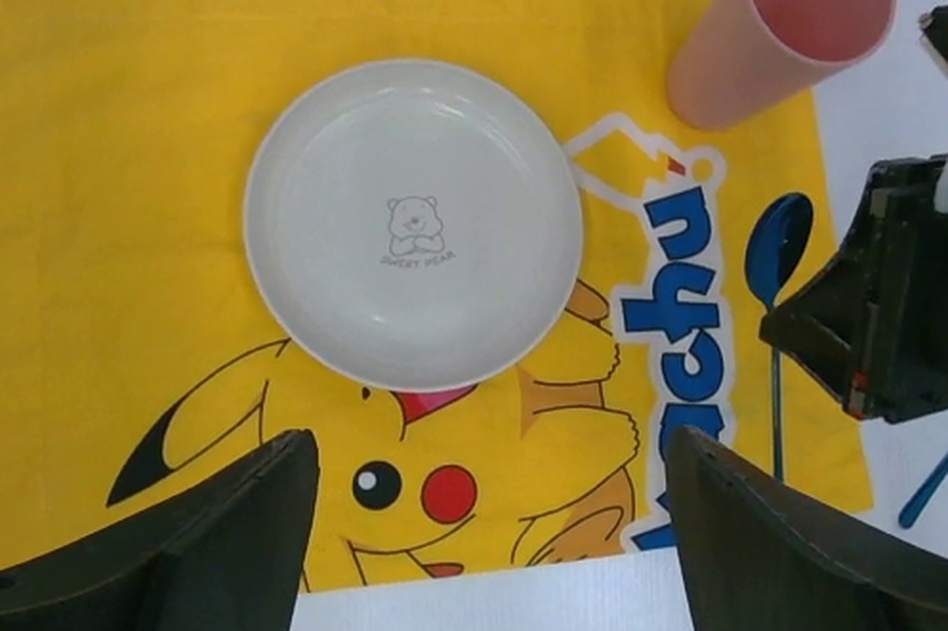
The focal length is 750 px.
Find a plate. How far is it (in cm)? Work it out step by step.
Pixel: (414, 222)
Endpoints: (245, 225), (580, 225)
Span in pixels = 580 - 245 = 335 px
Physical span ≈ 19.8 cm
Depth = focal length × physical span / span in pixels = 750 × 19.8 / 335 = 44.3 cm
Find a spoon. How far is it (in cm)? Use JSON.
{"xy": [777, 256], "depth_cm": 37.3}
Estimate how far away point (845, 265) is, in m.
0.313
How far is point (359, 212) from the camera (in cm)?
45.1
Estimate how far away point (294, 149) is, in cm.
43.7
